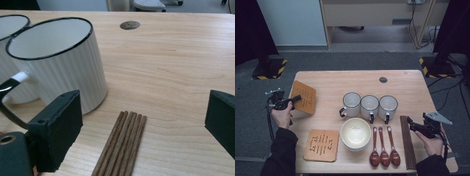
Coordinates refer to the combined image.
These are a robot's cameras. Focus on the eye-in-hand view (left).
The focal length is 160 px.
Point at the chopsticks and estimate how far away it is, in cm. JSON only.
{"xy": [122, 146], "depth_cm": 17.0}
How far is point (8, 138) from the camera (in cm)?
6.1
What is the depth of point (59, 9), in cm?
161.8
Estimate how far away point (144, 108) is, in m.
0.207
